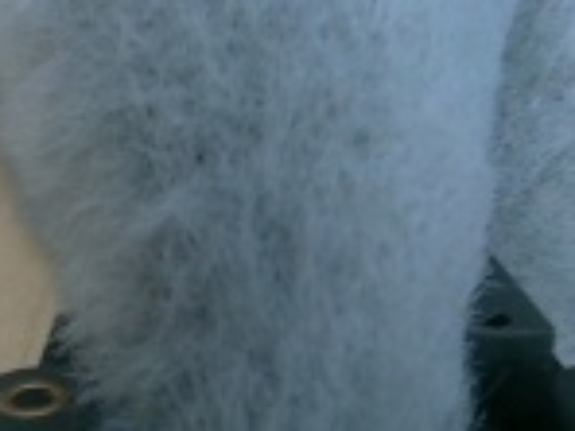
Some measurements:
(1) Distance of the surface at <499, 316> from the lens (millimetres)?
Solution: The surface at <499, 316> lies at roughly 93 mm from the camera.
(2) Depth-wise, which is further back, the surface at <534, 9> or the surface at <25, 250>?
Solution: Of the surface at <534, 9> and the surface at <25, 250>, the camera is farther from the surface at <534, 9>.
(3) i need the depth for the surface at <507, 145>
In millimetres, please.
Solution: The z-distance from the camera to the surface at <507, 145> is 129 mm.
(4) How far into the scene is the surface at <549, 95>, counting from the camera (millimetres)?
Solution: The camera depth at the surface at <549, 95> is 133 mm.
